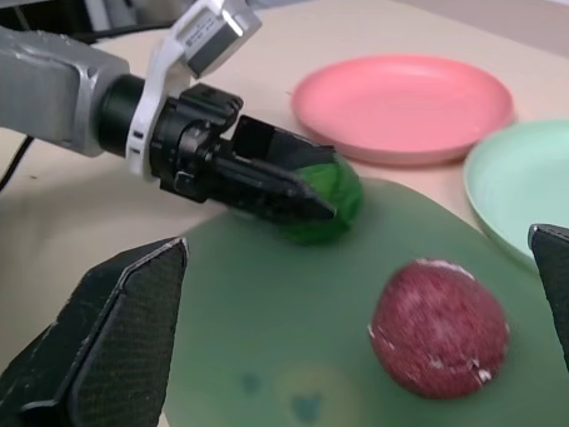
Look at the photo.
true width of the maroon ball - 0.058 metres.
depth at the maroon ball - 0.201 metres.
